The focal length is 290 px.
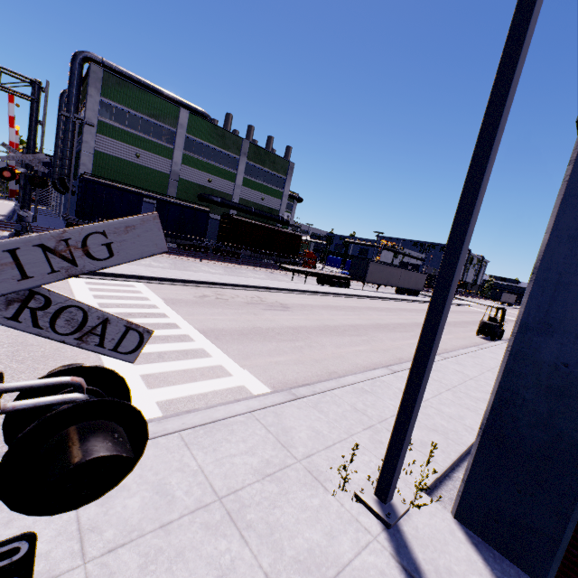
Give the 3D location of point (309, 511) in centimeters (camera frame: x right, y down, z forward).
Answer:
(23, 257, 334)

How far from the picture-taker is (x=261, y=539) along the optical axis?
291 centimetres

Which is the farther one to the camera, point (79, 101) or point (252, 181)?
point (252, 181)

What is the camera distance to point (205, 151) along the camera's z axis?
34.0 metres

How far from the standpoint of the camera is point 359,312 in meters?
19.0

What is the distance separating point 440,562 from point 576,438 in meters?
1.92

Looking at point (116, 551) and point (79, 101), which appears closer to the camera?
point (116, 551)

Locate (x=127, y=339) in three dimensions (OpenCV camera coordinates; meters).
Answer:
(-0.60, 0.19, 1.08)

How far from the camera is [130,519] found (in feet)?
9.26

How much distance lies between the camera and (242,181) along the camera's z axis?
37875 mm

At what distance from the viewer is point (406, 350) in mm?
12219

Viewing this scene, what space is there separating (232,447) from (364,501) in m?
1.84

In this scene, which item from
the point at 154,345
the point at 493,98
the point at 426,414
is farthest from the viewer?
the point at 154,345

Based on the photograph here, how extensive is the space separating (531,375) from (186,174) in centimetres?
3606

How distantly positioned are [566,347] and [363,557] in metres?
3.03

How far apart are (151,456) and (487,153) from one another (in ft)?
17.1

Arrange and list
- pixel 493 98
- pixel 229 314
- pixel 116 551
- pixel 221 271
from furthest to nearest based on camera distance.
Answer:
pixel 221 271 → pixel 229 314 → pixel 493 98 → pixel 116 551

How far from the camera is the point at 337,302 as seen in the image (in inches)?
846

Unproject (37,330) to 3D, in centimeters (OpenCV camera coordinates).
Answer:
(-78, 13, 90)

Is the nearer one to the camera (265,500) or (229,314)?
(265,500)

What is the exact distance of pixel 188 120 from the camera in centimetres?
3188

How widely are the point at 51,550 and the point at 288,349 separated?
23.2 feet

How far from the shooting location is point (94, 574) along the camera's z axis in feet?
7.68
